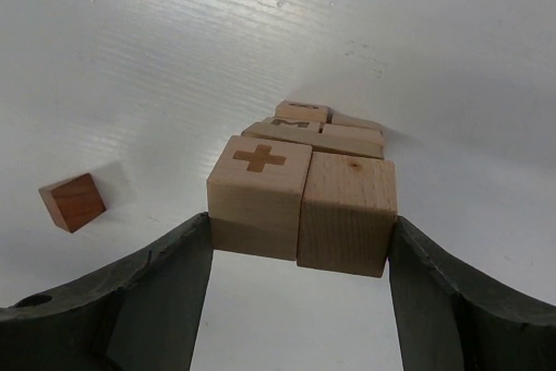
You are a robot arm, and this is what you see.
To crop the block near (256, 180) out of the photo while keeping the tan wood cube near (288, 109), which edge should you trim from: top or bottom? Bottom.
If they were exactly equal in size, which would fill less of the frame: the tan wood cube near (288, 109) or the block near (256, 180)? The tan wood cube.
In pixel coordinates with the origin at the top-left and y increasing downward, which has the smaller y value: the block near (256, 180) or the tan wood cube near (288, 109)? The tan wood cube.
